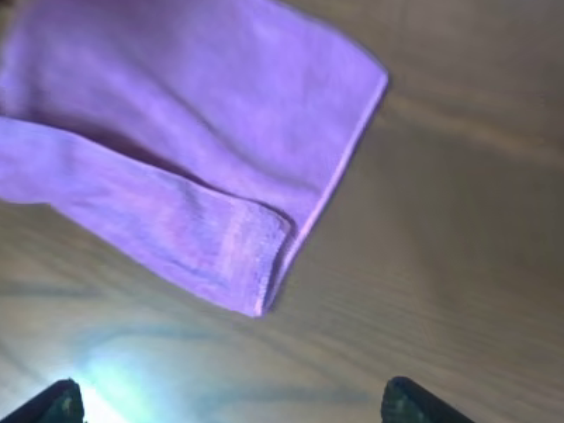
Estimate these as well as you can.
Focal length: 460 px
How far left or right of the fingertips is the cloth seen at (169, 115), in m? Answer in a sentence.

The lateral offset of the cloth seen at (169, 115) from the gripper fingertips is 0.044 meters left.

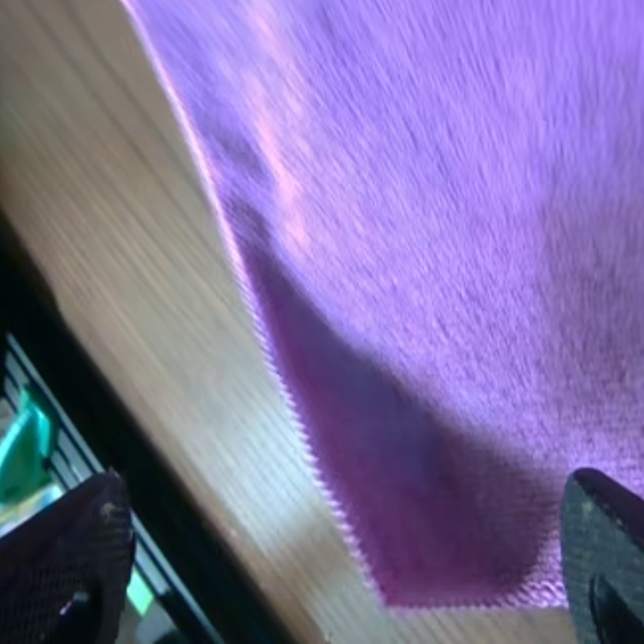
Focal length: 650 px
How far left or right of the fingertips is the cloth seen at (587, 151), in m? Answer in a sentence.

The lateral offset of the cloth seen at (587, 151) from the gripper fingertips is 0.042 meters right.

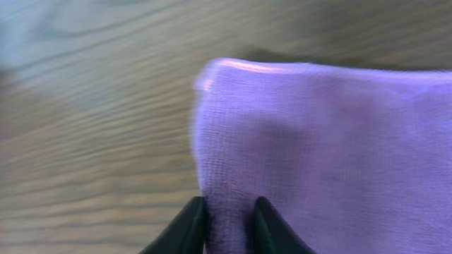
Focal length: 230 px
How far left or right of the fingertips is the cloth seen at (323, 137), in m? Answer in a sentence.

The lateral offset of the cloth seen at (323, 137) from the gripper fingertips is 0.050 meters right.

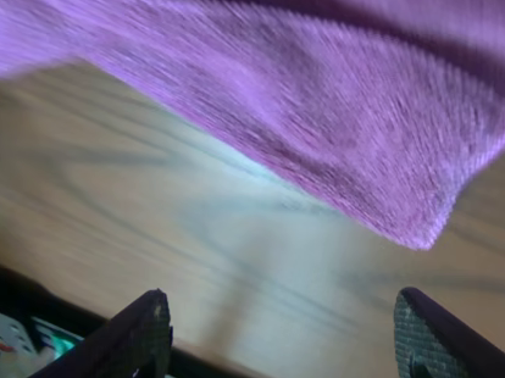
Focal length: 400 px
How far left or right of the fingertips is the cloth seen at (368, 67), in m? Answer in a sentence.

The lateral offset of the cloth seen at (368, 67) from the gripper fingertips is 0.030 meters right.

